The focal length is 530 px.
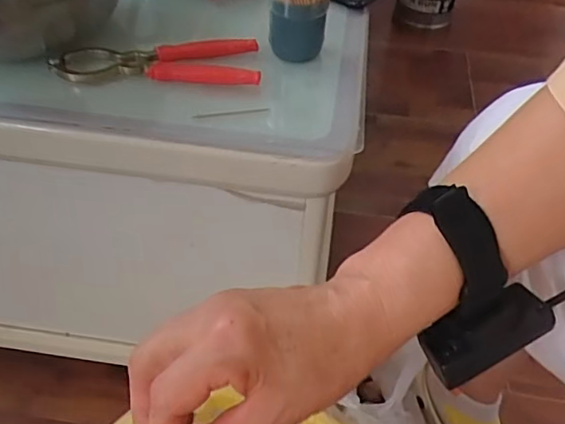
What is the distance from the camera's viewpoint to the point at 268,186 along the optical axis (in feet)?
1.314

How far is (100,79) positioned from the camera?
1.376 ft

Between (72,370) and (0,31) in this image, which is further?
(72,370)

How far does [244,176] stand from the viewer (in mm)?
395

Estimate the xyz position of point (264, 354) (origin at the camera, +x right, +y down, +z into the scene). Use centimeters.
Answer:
(-0.8, 6.4, 24.0)

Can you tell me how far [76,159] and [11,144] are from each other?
0.161 ft

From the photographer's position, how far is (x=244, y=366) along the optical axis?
0.782 feet

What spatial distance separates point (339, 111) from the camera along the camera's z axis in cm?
40.2

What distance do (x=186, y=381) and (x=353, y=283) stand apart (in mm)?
96

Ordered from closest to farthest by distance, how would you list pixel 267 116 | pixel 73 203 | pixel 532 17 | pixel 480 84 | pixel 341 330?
pixel 341 330
pixel 267 116
pixel 73 203
pixel 480 84
pixel 532 17

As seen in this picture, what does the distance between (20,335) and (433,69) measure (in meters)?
1.115

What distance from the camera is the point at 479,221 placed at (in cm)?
27.0

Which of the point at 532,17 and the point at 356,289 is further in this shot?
the point at 532,17

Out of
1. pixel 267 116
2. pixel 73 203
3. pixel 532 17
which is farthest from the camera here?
pixel 532 17

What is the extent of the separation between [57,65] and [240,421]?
0.311m

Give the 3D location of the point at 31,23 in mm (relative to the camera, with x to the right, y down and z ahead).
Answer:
(-187, -140, 397)

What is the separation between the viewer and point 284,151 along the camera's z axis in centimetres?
37.7

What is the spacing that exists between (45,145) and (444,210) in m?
0.296

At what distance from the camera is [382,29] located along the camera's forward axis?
1329 mm

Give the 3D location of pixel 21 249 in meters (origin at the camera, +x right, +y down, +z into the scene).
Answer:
(-0.344, 0.050, 0.702)

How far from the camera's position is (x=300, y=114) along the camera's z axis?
0.401 m

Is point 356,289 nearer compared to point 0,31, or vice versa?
point 356,289

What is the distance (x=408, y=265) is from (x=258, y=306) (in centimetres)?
7.9
